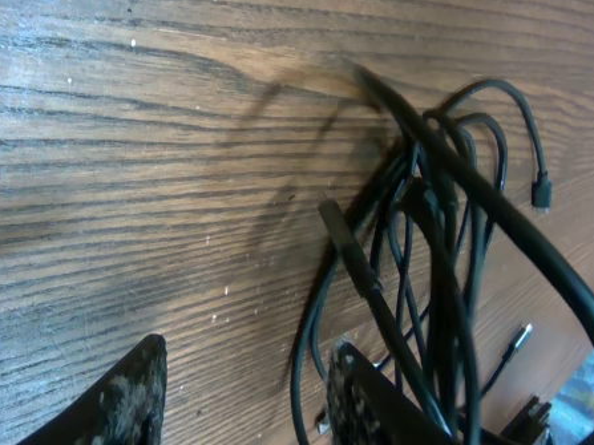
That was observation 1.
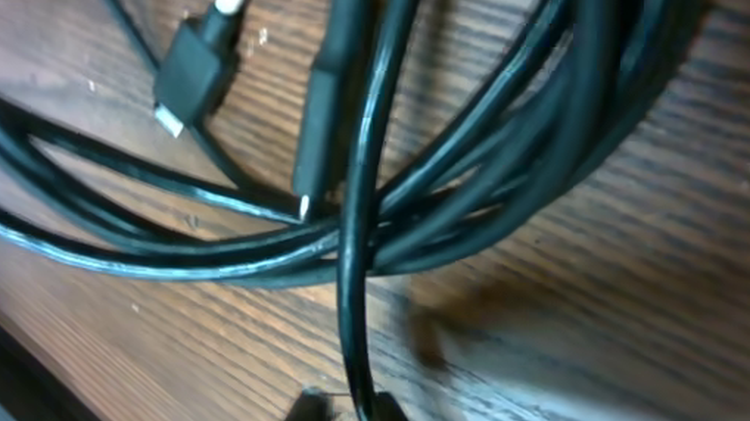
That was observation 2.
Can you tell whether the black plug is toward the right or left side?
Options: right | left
left
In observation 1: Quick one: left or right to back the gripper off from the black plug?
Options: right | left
left
